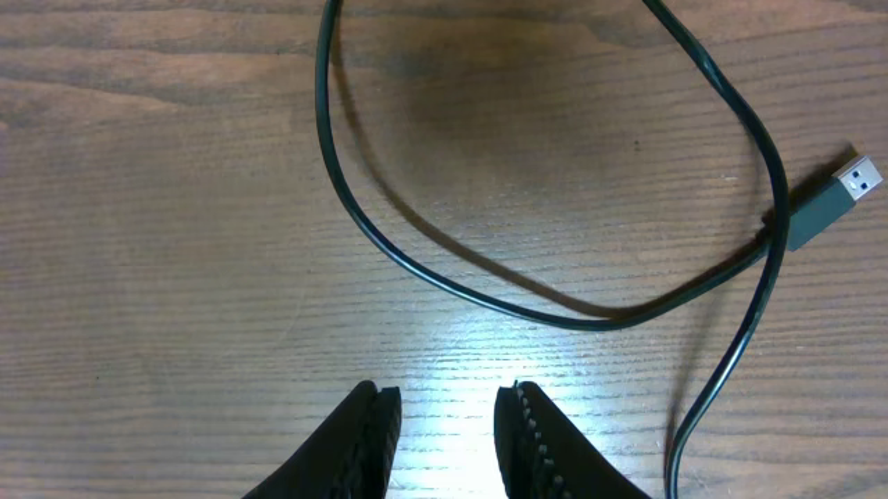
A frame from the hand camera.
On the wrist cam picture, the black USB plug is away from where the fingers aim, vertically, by 0.9 inches up.
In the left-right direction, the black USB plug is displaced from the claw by 6.0 inches to the right.
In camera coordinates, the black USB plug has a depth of 6.5 inches.
